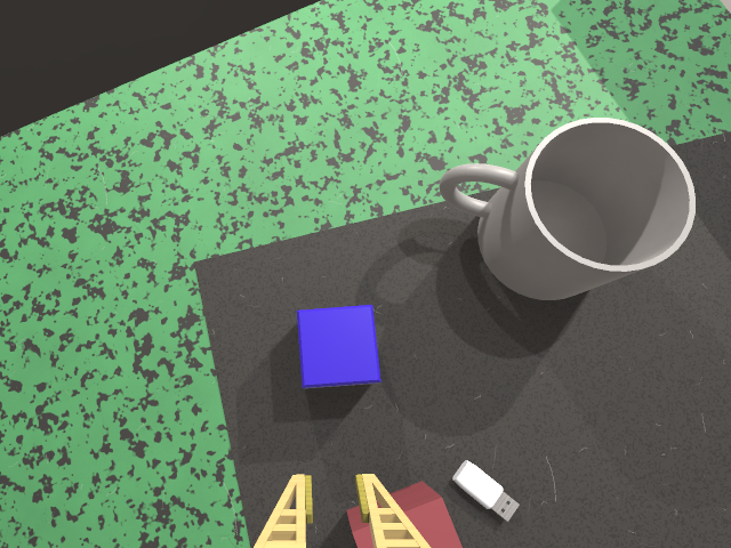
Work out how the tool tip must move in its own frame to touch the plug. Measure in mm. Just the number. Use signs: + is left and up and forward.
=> (-95, -77, 98)
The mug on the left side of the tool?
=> No.
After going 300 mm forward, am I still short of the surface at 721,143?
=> No.
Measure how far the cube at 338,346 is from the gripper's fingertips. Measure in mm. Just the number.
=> 106
